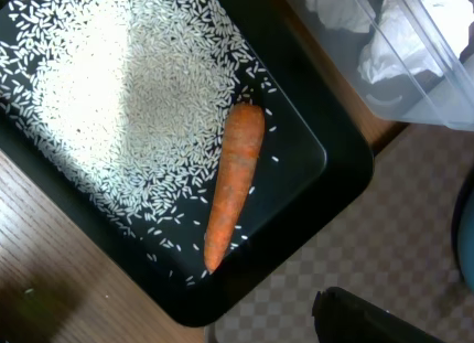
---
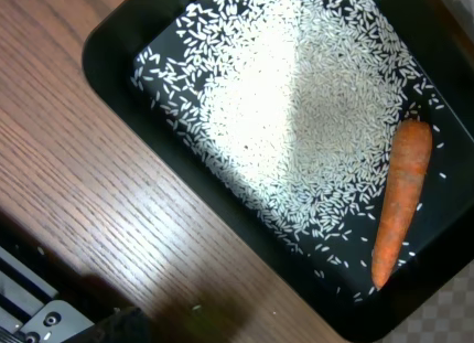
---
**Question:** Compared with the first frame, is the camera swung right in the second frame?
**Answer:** No

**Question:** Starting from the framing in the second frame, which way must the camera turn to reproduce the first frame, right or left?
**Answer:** Right

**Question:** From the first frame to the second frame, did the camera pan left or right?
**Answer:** Left

